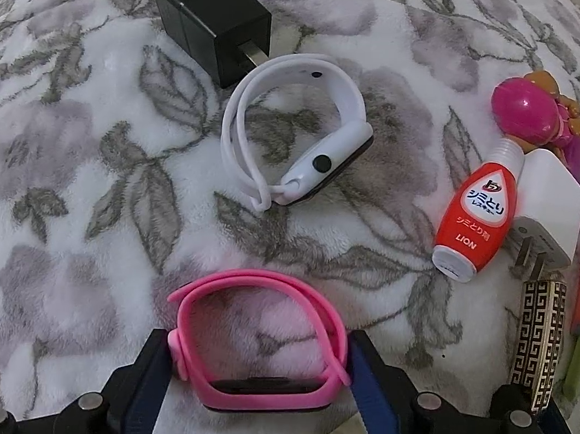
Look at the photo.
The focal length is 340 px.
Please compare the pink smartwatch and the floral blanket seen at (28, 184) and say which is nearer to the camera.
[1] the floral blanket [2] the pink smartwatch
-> [2]
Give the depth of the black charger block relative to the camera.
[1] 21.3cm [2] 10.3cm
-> [2]
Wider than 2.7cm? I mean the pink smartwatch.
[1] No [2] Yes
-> [2]
